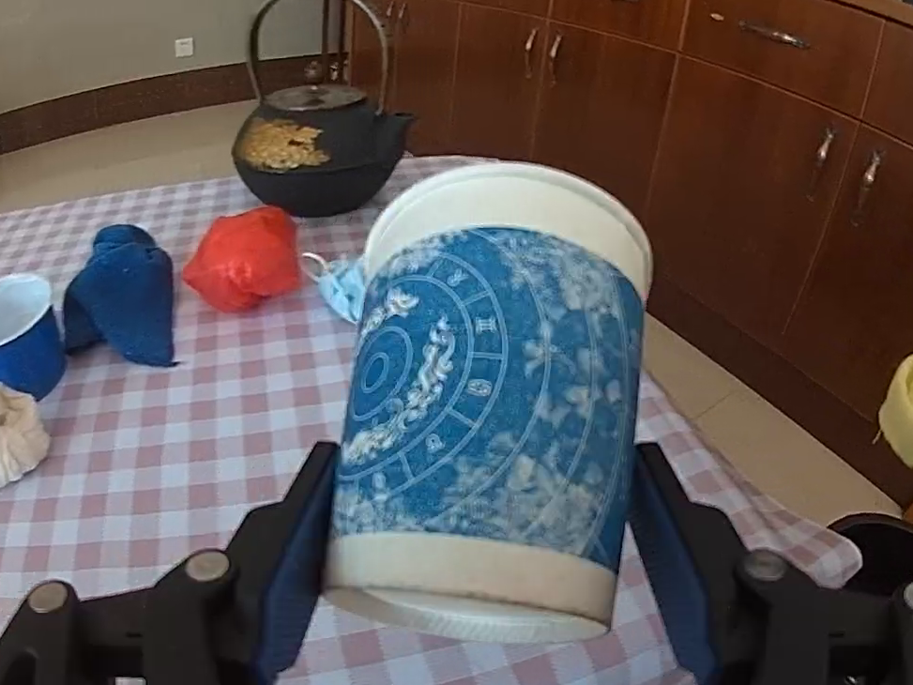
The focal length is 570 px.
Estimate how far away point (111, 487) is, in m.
0.225
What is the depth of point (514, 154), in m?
1.453
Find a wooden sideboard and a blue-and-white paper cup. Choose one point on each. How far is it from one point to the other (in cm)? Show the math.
Wooden sideboard: at (803, 135), depth ≈ 80.3 cm
Blue-and-white paper cup: at (485, 465), depth ≈ 8.2 cm
Offset across the image ≈ 60.8 cm
Depth offset = 80.3 − 8.2 = 72.1 cm
Straight-line distance = √(offset across the image² + depth offset²) = √(60.8² + 72.1²) = 94.3 cm
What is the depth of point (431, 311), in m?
0.096
